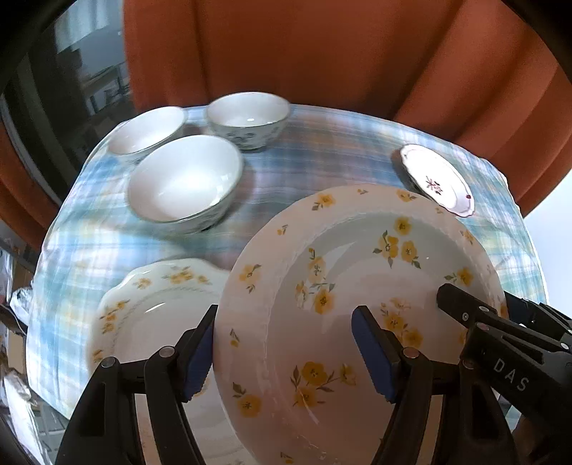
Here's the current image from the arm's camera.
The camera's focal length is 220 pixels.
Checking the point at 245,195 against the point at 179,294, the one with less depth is the point at 179,294.
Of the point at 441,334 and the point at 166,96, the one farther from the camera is the point at 166,96.
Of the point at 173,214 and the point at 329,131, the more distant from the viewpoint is the point at 329,131.
